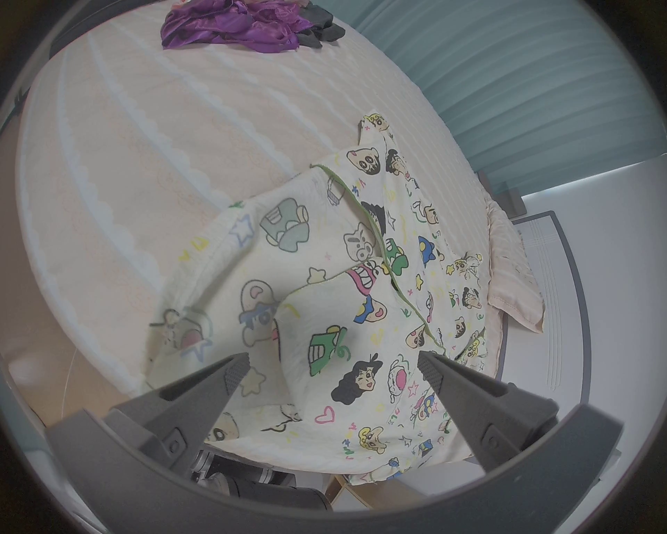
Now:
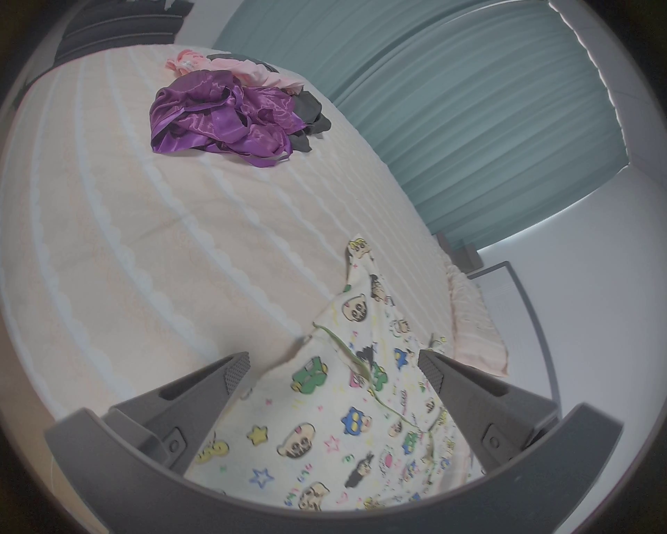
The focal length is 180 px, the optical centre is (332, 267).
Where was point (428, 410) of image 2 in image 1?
[458, 333]
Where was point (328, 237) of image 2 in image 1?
[337, 106]
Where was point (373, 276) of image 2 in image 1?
[392, 151]
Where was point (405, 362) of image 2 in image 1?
[433, 257]
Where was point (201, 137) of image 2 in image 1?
[206, 32]
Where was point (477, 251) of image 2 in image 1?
[521, 198]
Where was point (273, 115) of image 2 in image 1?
[276, 14]
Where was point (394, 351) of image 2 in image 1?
[417, 239]
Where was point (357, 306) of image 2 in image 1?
[368, 158]
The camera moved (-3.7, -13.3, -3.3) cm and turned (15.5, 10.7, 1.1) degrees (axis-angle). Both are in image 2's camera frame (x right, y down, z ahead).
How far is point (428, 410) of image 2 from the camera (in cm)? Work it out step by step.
Same point in image 1: (458, 333)
Lens distortion: too large to triangulate
Depth by eye ≈ 31.7 cm
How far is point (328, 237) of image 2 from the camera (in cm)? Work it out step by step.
Same point in image 1: (337, 106)
Lens distortion: too large to triangulate
Depth by eye ≈ 31.8 cm
